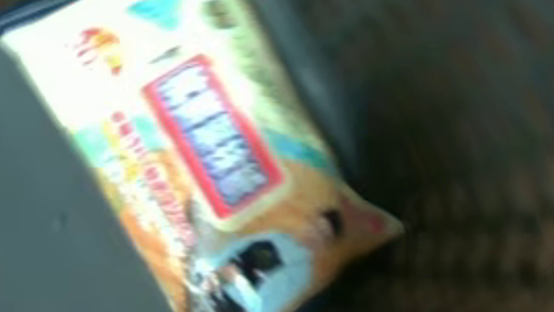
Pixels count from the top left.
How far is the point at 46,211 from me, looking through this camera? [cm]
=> 35.7 cm
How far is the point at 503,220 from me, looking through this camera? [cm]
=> 32.4 cm
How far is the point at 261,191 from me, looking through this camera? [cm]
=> 36.7 cm
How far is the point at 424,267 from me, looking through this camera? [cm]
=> 35.2 cm
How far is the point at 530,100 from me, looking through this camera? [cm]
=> 28.9 cm
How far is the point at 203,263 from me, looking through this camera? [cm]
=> 35.3 cm
